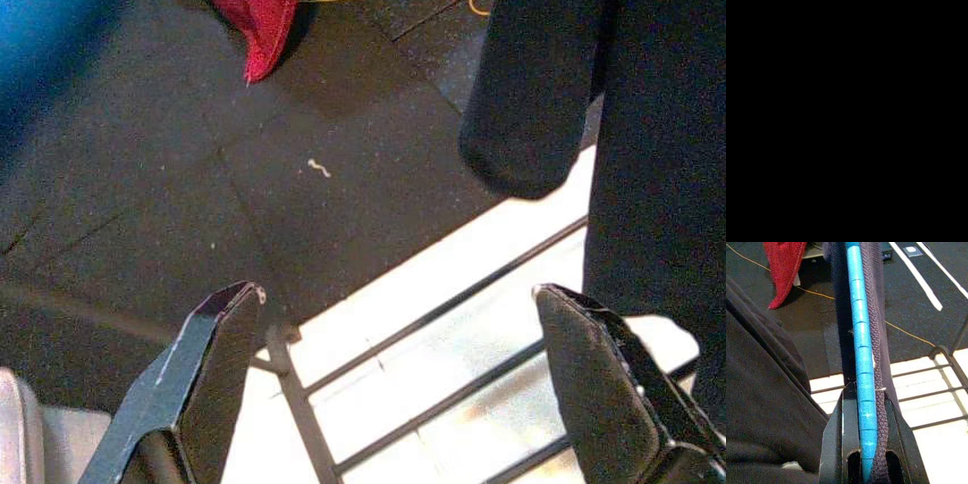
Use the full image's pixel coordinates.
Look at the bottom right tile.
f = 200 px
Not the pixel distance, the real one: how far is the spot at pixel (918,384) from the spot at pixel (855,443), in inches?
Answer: about 33 inches
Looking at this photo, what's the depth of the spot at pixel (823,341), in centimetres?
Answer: about 107 centimetres
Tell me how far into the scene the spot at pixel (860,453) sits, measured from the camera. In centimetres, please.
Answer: about 7 centimetres
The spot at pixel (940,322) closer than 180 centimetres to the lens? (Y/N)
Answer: Y
